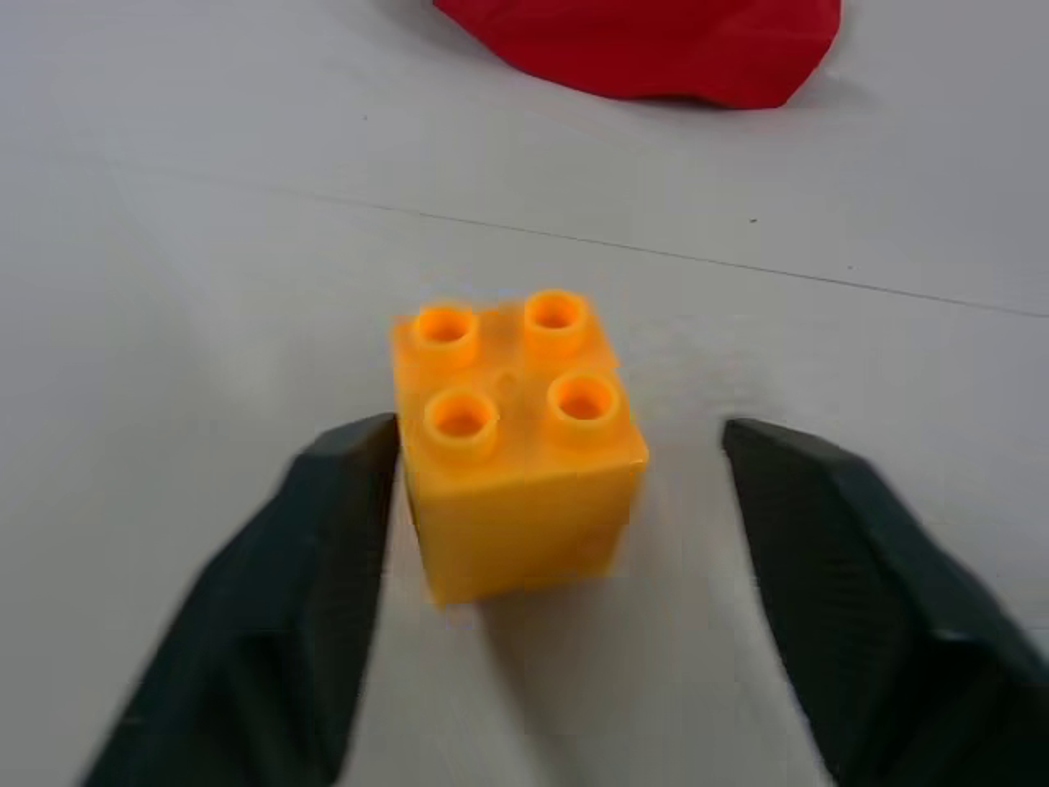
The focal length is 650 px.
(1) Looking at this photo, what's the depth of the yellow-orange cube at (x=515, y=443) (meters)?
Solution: 0.086
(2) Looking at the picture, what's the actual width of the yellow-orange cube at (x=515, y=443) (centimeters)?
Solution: 3.1
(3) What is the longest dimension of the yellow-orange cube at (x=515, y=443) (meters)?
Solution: 0.046
